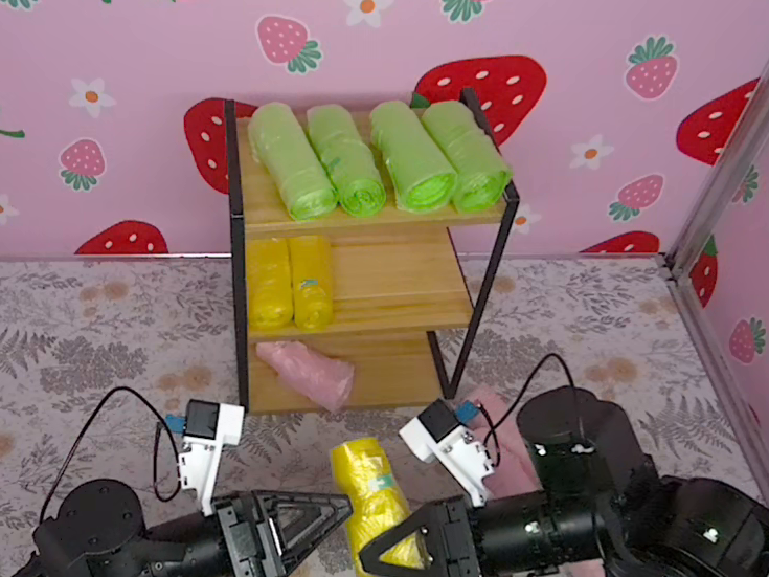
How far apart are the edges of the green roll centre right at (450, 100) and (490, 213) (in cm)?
14.8
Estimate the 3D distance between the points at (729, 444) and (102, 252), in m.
0.961
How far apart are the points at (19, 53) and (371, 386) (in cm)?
64.3
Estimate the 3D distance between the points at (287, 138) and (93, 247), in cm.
54.0
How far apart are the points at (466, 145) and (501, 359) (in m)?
0.412
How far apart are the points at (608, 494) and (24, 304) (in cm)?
92.2
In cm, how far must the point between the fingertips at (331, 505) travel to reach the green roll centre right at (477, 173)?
37.0
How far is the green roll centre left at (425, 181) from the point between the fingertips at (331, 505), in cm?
35.0
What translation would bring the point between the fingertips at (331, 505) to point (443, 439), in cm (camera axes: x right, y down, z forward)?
8.9, -5.7, -1.7
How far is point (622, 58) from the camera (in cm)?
101.1
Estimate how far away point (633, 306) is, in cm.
118.4
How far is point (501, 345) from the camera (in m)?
1.127
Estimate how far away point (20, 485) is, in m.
0.981
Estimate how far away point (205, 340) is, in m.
1.135
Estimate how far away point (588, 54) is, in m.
1.011
